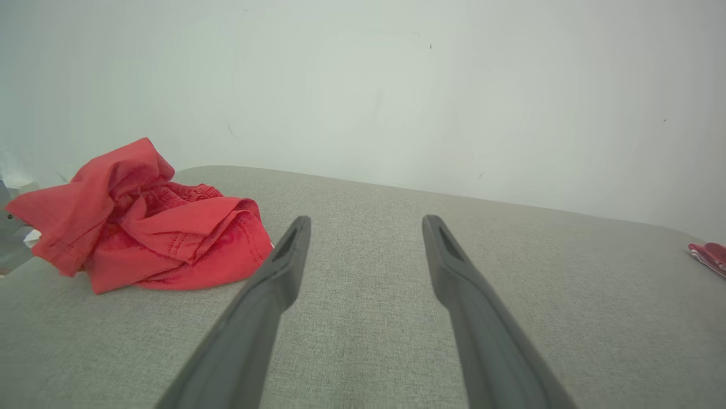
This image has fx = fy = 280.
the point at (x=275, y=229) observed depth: 31.6 cm
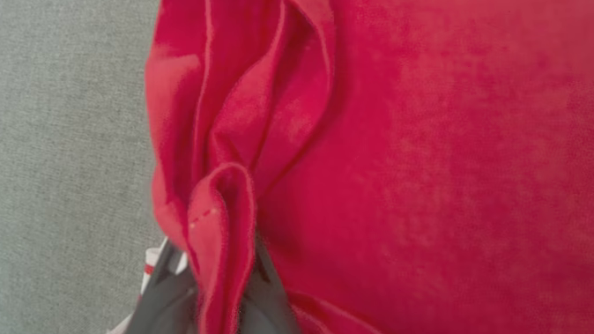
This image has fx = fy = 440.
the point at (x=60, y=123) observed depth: 19.5 cm
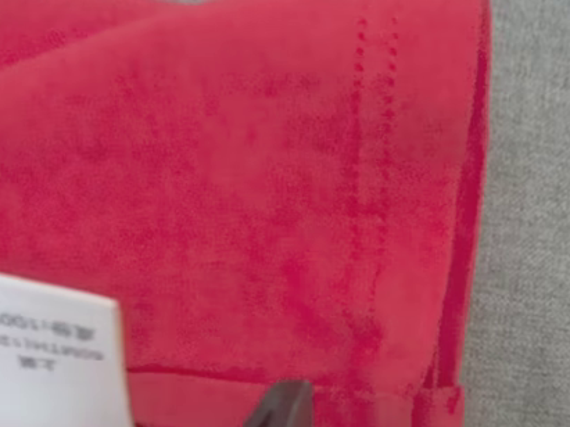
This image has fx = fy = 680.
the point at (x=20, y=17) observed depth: 13.5 cm
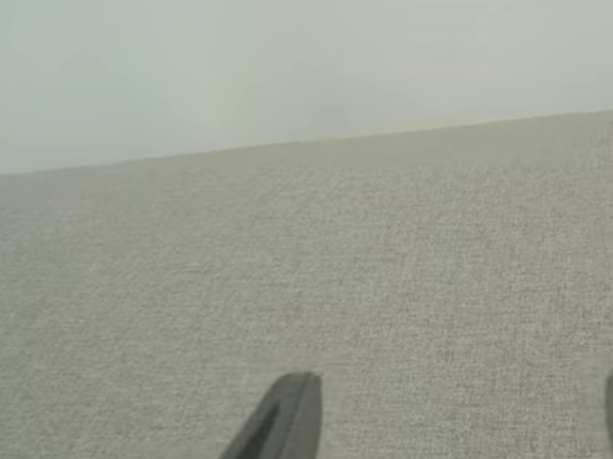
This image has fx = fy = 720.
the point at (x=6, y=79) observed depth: 71.4 cm
